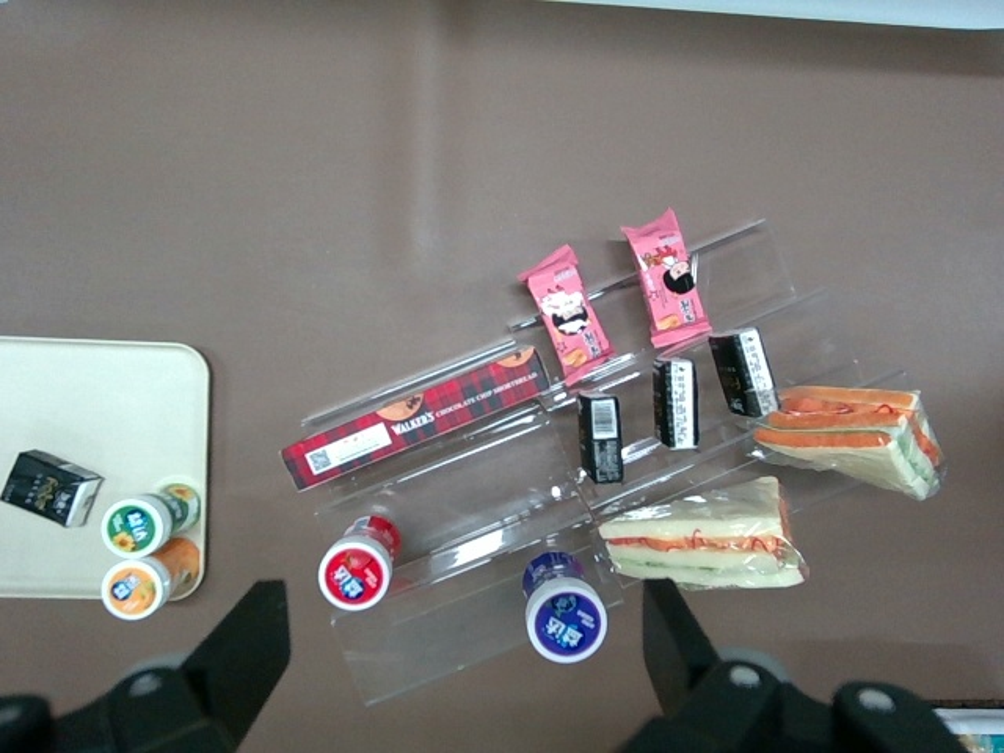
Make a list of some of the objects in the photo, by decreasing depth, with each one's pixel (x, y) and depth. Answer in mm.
1. white tray: [134, 414]; 618 mm
2. small black box: [40, 482]; 588 mm
3. pink snack packet: [662, 259]; 572 mm
4. pink snack packet: [556, 286]; 570 mm
5. red plaid box: [509, 381]; 525 mm
6. small black box: [739, 356]; 502 mm
7. small black box: [675, 383]; 499 mm
8. small black box: [600, 432]; 498 mm
9. red-capped white bottle: [355, 573]; 465 mm
10. blue-capped white bottle: [565, 617]; 411 mm
11. wrapped sandwich: [738, 535]; 408 mm
12. wrapped sandwich: [880, 438]; 398 mm

